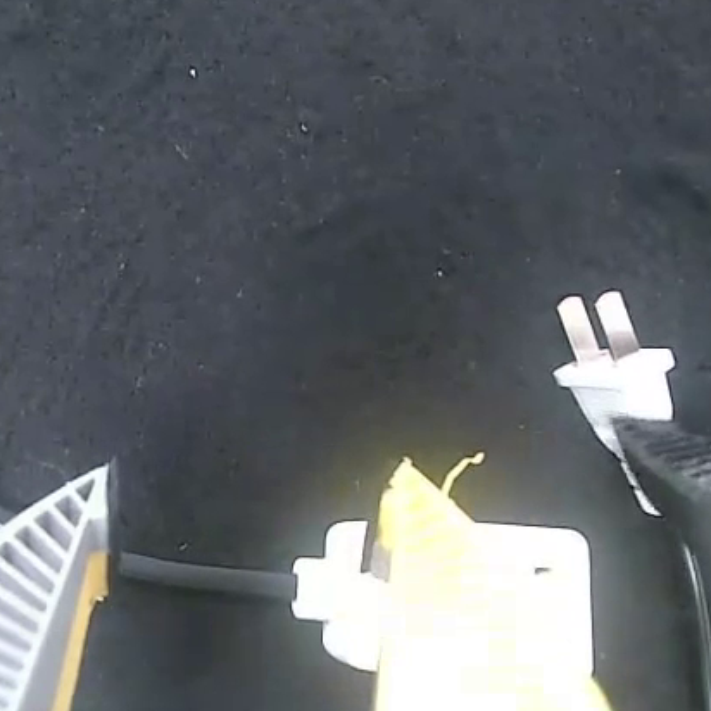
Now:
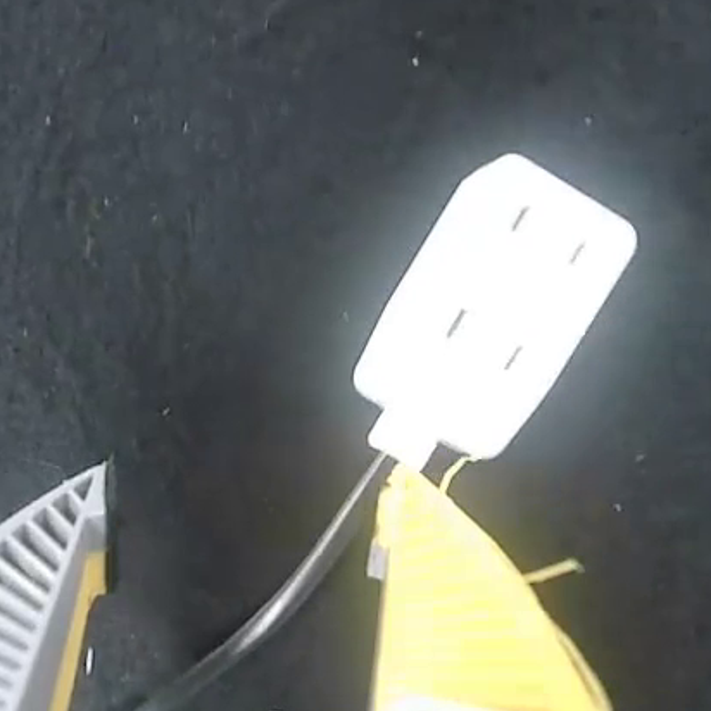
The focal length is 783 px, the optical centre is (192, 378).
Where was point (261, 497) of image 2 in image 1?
[261, 644]
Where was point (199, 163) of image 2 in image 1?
[247, 324]
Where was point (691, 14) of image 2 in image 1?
[675, 273]
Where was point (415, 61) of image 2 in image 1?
[441, 272]
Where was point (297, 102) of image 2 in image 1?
[338, 288]
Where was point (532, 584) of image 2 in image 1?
out of view
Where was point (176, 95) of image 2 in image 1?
[236, 264]
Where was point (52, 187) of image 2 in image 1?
[114, 323]
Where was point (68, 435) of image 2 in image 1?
hidden
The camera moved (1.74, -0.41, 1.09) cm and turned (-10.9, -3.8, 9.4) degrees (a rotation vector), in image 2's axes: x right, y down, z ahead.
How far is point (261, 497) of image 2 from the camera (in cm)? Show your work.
Same point in image 1: (261, 644)
Lens distortion: small
Corrected for the turn = (261, 644) rotated by (10.9, 3.8, -9.4) degrees = (339, 470)
Shift in x = 339 - 261 = 78 px
Pixels from centre = 339 - 192 = 147 px
Depth = (focal length * move right - pixels from centre * move ahead) / shift = (783 * 1.74 - 147 * 1.09) / 78 = (1362.42 - 160.23) / 78 = 1202.19 / 78 = 15.4 cm
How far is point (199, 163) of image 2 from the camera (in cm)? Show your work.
Same point in image 1: (247, 324)
Lens distortion: small
Corrected for the turn = (247, 324) rotated by (10.9, 3.8, -9.4) degrees = (280, 157)
Shift in x = 280 - 199 = 81 px
Pixels from centre = 280 - 192 = 88 px
Depth = (focal length * move right - pixels from centre * move ahead) / shift = (783 * 1.74 - 88 * 1.09) / 81 = (1362.42 - 95.92) / 81 = 1266.5 / 81 = 15.6 cm
